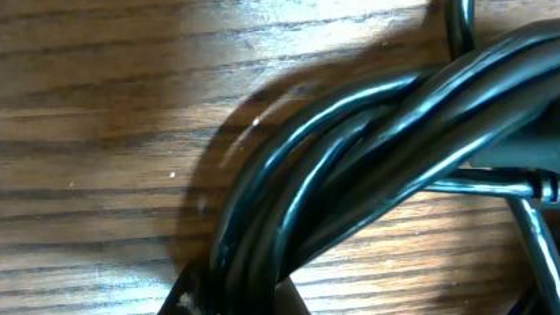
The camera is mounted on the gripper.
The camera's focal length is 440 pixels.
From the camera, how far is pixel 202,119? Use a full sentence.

The estimated depth of pixel 202,119 from the camera is 8.2 centimetres.

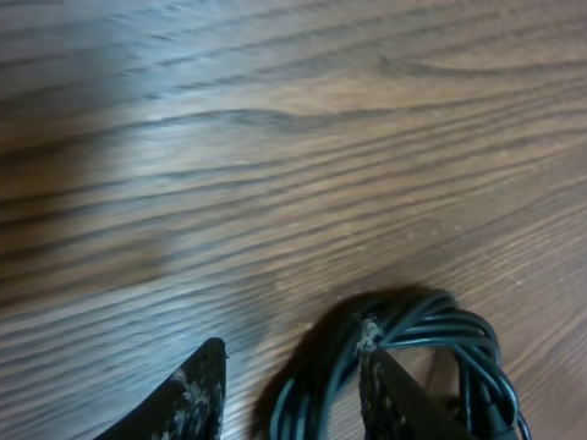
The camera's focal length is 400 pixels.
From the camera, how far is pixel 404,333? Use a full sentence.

The estimated depth of pixel 404,333 from the camera is 15.1 centimetres.

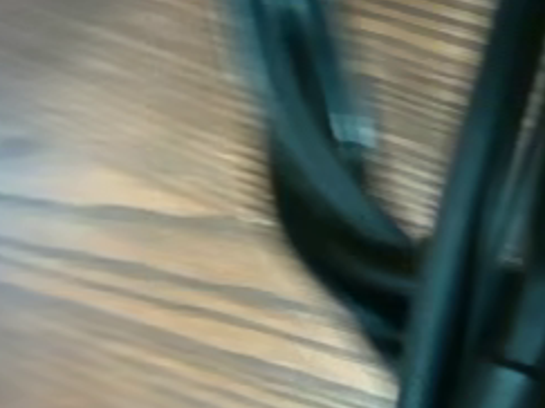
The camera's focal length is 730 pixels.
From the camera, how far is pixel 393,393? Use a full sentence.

The estimated depth of pixel 393,393 from the camera is 18.6 centimetres.

